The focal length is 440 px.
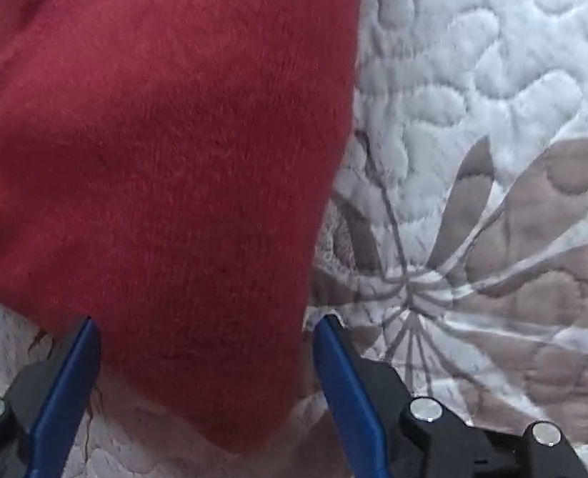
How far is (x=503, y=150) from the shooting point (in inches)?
5.27

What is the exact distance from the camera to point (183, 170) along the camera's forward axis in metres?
0.118

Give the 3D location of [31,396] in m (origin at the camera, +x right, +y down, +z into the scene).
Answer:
(-0.054, 0.035, 0.077)

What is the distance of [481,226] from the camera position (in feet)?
0.444

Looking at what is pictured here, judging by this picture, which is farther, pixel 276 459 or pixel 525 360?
pixel 276 459

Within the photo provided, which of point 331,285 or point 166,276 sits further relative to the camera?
point 331,285

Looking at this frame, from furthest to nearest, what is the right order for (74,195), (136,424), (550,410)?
1. (136,424)
2. (74,195)
3. (550,410)

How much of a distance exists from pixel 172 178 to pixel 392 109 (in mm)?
85

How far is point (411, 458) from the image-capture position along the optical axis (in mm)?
75

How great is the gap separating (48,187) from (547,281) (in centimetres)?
17.7

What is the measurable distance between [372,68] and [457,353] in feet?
0.354

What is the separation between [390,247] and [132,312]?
8.7 centimetres

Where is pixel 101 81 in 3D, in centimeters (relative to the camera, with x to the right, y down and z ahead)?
(-6.3, -5.3, 13.1)

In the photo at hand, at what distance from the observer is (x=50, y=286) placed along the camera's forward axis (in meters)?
0.143

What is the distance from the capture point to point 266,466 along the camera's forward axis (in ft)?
0.524

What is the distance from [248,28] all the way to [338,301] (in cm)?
9.4

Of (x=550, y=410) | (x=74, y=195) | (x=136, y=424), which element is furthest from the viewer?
(x=136, y=424)

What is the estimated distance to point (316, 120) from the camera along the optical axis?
0.119 metres

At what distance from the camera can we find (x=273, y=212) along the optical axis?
11.7cm

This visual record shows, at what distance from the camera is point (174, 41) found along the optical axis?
0.119 metres

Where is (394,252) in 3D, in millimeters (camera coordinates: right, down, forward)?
(35, 5, 148)

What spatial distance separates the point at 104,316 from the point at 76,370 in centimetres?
3.7

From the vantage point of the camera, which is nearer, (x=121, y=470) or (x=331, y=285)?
(x=331, y=285)
